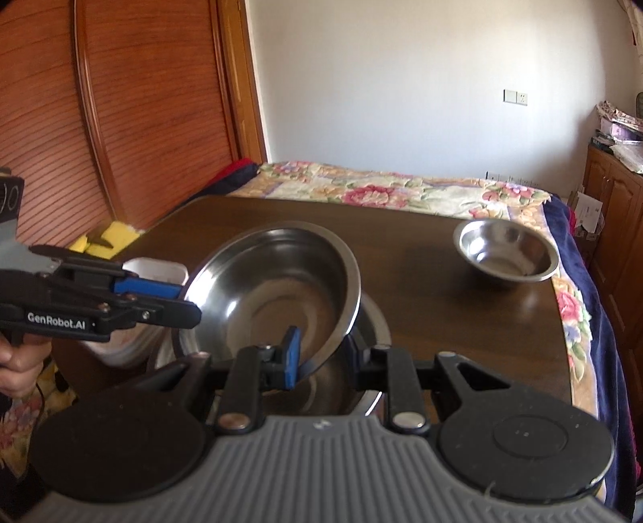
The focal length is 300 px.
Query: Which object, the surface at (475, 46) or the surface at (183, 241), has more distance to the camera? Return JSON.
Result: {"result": "surface at (475, 46)"}
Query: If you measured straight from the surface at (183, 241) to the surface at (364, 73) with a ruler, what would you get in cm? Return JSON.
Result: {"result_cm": 188}
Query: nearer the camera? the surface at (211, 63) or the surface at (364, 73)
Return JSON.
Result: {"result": "surface at (211, 63)"}
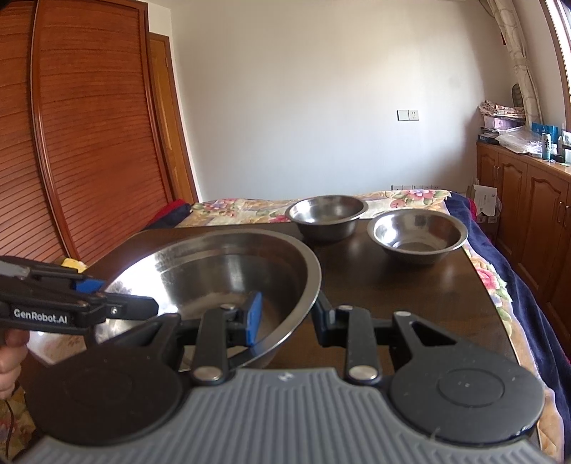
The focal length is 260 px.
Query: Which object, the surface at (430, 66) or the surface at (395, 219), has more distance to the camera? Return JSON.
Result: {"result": "surface at (430, 66)"}
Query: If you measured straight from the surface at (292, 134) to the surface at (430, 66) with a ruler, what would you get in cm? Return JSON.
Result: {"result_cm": 127}
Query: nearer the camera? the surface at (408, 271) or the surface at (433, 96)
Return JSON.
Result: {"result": "surface at (408, 271)"}
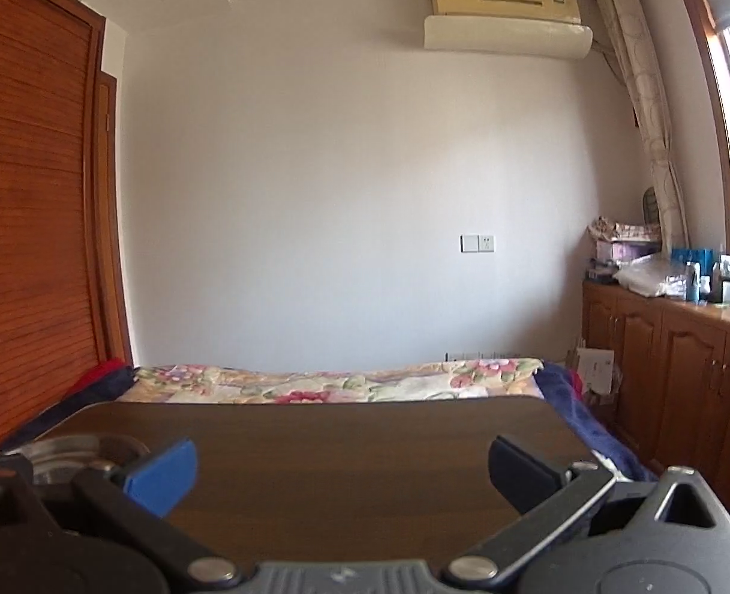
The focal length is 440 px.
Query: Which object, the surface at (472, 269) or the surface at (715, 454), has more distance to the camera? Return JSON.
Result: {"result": "surface at (472, 269)"}
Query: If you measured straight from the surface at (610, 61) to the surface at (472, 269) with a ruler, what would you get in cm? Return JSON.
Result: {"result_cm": 151}
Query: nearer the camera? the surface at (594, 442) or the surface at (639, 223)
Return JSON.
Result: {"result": "surface at (594, 442)"}
